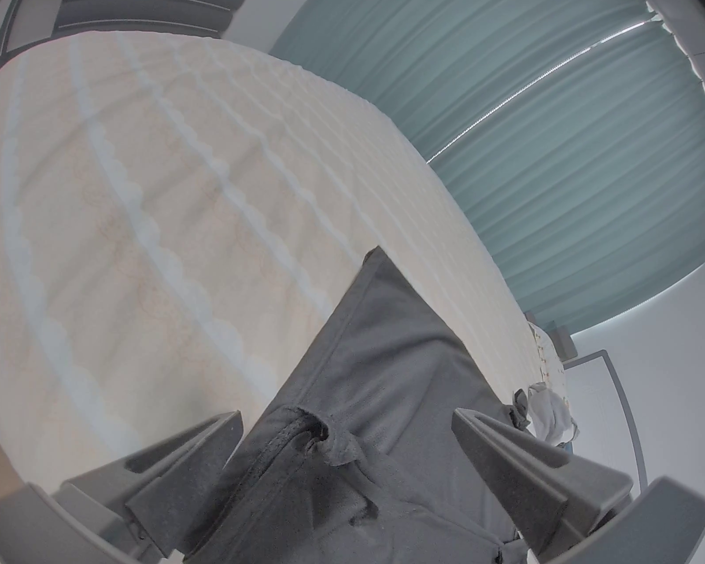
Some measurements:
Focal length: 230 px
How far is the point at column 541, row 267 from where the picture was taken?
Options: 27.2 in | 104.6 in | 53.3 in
53.3 in
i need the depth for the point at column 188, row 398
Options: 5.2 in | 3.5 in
3.5 in
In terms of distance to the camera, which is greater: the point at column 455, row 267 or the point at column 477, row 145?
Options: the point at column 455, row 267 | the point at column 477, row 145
the point at column 477, row 145
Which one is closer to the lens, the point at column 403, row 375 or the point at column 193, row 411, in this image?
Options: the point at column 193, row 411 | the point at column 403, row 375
the point at column 193, row 411
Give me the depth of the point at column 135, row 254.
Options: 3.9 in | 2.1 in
3.9 in
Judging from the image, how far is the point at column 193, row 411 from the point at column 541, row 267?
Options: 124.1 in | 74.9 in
74.9 in
